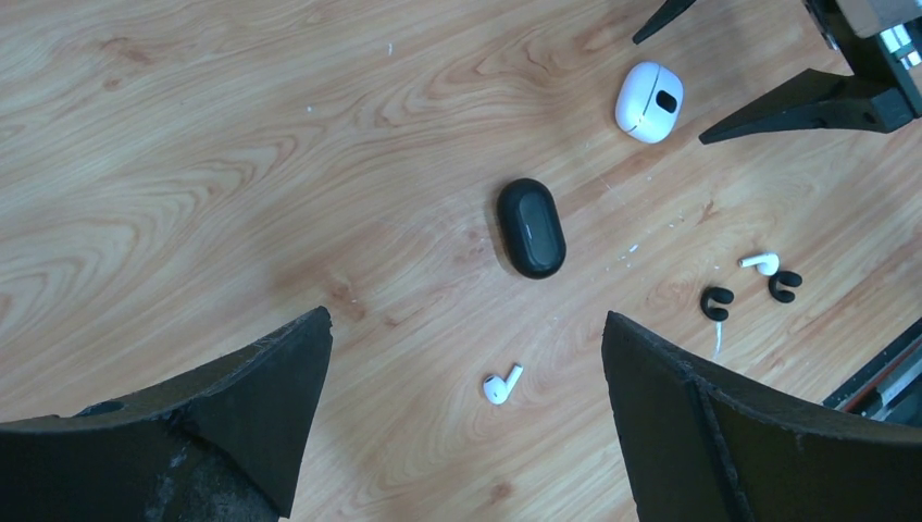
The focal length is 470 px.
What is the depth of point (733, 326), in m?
0.379
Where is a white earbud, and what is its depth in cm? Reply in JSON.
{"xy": [497, 388], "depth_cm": 31.3}
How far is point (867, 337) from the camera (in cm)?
42.4
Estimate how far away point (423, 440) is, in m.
0.308
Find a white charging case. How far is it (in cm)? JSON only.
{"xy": [648, 108], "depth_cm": 32.5}
